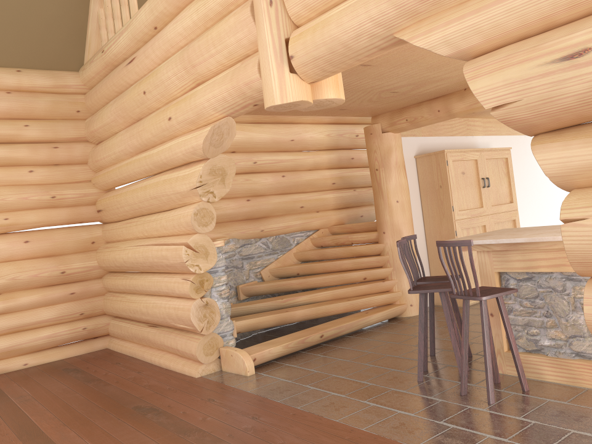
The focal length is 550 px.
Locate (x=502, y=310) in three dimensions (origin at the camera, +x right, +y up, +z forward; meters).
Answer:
(1.71, -0.73, 4.51)

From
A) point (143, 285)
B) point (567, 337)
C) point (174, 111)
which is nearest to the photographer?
point (567, 337)

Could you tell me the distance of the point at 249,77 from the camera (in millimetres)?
4814

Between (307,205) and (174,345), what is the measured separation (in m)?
3.24

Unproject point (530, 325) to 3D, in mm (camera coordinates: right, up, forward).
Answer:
(2065, -910, 4801)

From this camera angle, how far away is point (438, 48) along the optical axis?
10.8 feet

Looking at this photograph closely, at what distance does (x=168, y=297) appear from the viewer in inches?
270

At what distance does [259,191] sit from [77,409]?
398 centimetres

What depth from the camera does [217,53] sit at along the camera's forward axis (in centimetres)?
527

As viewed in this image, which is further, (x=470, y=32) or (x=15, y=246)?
(x=15, y=246)

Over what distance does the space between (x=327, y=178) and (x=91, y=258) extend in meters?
3.99

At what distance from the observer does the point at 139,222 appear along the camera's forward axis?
752 cm

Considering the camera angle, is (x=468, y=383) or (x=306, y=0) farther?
(x=468, y=383)

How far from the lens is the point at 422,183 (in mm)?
8662

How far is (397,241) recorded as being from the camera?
16.9 ft

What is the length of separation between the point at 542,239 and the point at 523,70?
2092 mm

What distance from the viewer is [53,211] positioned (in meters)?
8.35

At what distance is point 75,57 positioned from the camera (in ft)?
28.0

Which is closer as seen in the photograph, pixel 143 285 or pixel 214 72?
pixel 214 72

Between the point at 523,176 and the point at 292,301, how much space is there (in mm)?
5767

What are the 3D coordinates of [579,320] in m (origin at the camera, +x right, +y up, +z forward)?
(2.32, -0.81, 4.47)

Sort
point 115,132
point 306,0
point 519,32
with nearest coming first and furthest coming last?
point 519,32
point 306,0
point 115,132

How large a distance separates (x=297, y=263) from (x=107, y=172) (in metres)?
3.22
